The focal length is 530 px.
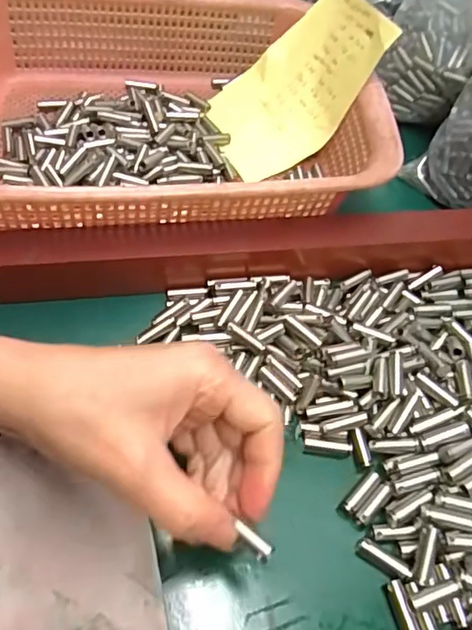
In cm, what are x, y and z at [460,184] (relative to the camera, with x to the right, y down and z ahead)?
(15.9, -9.4, 37.2)

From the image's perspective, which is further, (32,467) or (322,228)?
(322,228)

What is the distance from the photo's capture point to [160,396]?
0.206 metres

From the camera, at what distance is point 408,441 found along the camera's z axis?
28.5cm

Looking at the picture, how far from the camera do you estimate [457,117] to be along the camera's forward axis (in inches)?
14.34

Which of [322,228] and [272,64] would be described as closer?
[322,228]

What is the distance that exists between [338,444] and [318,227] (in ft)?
0.418

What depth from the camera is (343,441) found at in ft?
0.953

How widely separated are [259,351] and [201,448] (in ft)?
0.233

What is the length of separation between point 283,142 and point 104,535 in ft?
0.933

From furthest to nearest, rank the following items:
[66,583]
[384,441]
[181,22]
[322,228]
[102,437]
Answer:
[181,22]
[322,228]
[384,441]
[66,583]
[102,437]

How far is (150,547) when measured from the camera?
0.255 m

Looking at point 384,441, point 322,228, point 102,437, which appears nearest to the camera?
point 102,437

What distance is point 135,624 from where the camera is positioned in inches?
9.45

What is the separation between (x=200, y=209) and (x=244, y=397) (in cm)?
13.4

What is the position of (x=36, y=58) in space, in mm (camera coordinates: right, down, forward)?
(-158, -202, 398)

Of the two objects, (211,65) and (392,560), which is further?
(211,65)

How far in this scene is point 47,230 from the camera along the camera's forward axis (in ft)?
0.982

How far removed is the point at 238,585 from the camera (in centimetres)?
29.9

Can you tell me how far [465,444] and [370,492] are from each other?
0.179 ft

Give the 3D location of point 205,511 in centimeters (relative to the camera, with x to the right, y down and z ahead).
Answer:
(-1.1, 7.0, 20.3)

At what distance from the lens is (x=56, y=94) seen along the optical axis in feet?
1.353

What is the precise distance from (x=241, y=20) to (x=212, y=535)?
0.378 meters
